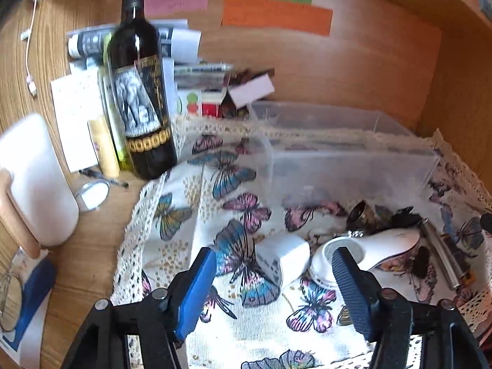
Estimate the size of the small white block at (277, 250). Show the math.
True size ≈ 4.3 cm
Endpoints: (266, 236), (299, 276)
Size in the image = √((299 − 266)² + (276 − 236)²) = 52 px
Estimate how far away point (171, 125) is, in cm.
28.0
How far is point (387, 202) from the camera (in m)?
0.27
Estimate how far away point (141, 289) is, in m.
0.14
